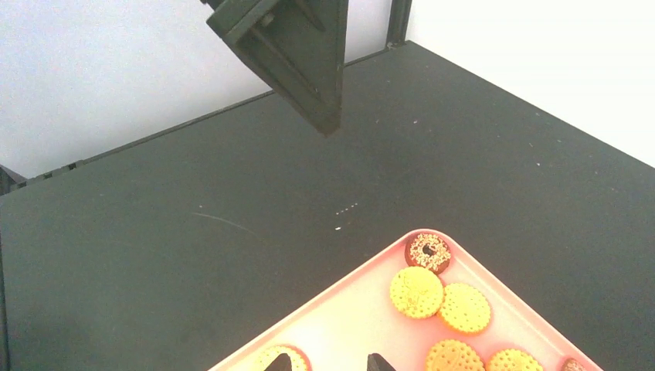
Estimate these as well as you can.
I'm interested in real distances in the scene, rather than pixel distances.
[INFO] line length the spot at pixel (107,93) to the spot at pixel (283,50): 44 cm.
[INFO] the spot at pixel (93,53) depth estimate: 44 cm.
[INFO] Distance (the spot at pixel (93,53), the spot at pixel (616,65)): 70 cm.
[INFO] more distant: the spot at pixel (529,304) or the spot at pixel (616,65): The spot at pixel (616,65).
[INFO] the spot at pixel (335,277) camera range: 33 cm.
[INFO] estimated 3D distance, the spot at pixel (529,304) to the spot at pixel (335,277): 18 cm.
